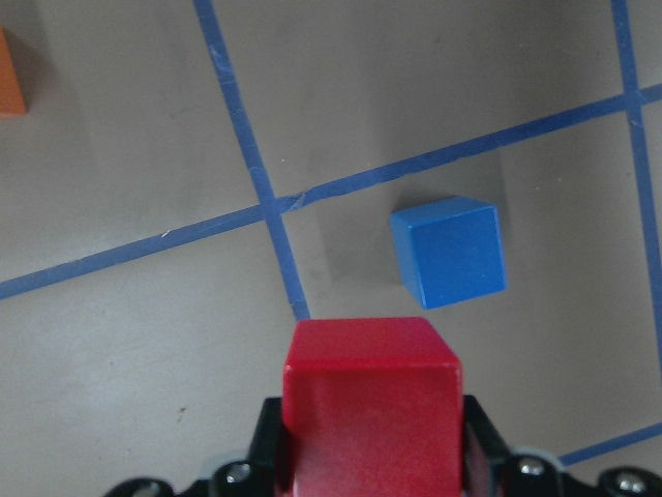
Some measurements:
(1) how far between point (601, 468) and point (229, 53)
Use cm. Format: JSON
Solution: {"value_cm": 38.4}
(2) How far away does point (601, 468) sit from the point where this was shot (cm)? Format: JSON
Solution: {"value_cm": 35.4}
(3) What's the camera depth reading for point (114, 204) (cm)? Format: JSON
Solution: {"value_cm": 28.4}
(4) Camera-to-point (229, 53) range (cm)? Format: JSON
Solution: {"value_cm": 27.3}
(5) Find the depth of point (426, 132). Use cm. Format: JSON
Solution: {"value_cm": 29.2}
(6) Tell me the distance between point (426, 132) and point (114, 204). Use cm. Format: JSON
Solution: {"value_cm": 19.1}
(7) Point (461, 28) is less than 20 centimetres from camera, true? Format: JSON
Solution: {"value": false}
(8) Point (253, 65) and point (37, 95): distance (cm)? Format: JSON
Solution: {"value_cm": 12.2}
